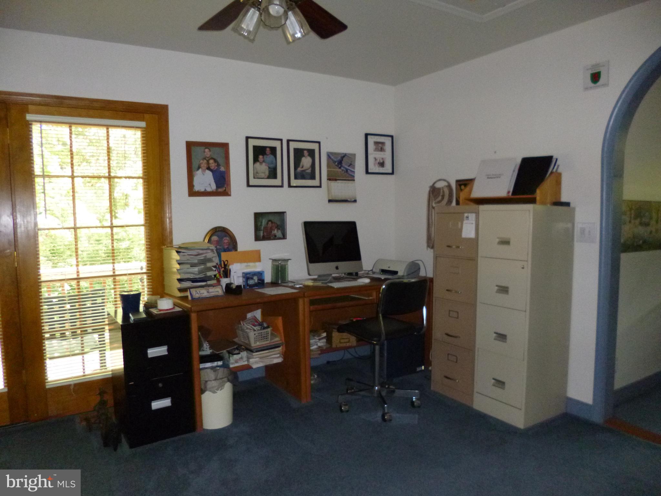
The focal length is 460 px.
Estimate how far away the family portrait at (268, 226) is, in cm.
359.2
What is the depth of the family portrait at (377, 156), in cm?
411.0
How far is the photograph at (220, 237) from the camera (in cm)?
338.6
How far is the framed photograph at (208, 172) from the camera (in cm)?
324.8
